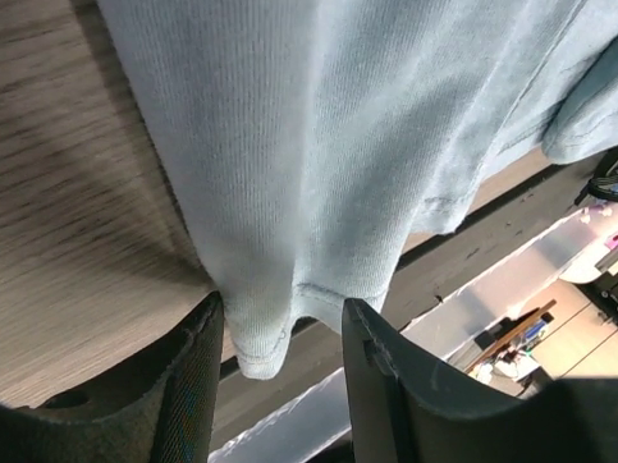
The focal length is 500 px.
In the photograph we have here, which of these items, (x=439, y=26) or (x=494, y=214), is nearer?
(x=439, y=26)

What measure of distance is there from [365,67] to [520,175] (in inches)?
7.64

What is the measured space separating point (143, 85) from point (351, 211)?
76mm

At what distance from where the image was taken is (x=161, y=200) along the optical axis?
0.354 ft

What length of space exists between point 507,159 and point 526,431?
0.650 ft

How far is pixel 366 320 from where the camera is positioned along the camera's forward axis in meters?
0.116

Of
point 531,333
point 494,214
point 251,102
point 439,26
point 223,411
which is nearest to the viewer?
point 251,102

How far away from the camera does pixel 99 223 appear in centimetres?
10.1

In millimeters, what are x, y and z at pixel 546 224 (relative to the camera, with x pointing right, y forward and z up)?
(189, 402, 6)

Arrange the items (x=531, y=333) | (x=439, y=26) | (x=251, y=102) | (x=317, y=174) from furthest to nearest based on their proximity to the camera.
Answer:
(x=531, y=333)
(x=317, y=174)
(x=439, y=26)
(x=251, y=102)

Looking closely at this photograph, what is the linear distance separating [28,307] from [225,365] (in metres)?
0.119

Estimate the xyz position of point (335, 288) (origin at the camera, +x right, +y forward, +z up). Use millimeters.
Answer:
(9, 162, -18)

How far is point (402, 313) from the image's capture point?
331mm

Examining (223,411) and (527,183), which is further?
(527,183)

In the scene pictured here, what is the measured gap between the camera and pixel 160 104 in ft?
0.247

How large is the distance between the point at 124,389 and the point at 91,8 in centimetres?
5.6

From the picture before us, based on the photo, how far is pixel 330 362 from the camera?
313 millimetres

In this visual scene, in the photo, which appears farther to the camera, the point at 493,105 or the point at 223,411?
the point at 223,411

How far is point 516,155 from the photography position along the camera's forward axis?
0.727 feet

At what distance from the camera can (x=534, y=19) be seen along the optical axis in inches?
4.63

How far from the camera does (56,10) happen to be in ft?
0.216

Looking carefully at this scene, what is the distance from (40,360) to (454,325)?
17.36 inches

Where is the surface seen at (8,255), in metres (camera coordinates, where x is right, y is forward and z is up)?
(-0.057, 0.092, -0.004)
